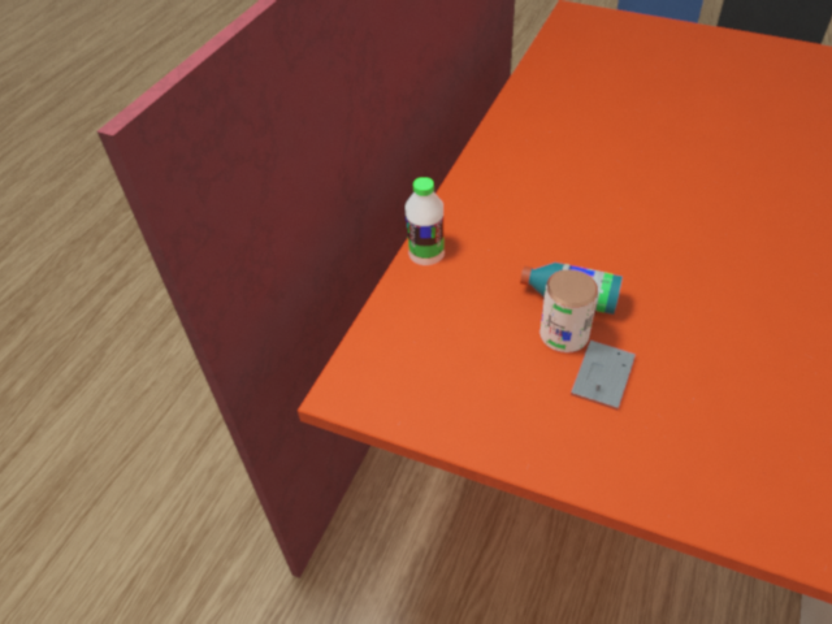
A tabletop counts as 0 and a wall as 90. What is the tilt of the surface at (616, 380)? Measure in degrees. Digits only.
0
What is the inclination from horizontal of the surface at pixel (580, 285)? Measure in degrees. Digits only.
0
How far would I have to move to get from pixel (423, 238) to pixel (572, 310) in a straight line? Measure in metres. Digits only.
0.292
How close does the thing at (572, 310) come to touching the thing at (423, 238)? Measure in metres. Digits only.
0.217
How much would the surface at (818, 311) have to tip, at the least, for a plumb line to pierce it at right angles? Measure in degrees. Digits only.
0
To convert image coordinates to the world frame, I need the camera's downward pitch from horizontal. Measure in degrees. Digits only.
48
